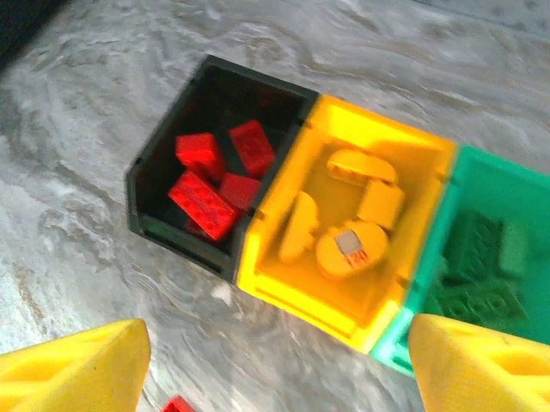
Viewed in portrait after a clockwise quarter-turn, does the black bin at x=176, y=240 lie toward the top or bottom? Answer in JSON.
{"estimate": "top"}
When the black bin at x=176, y=240 is dragged toward the photo's centre, which side of it trails, left or right? Answer in JSON.
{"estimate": "left"}
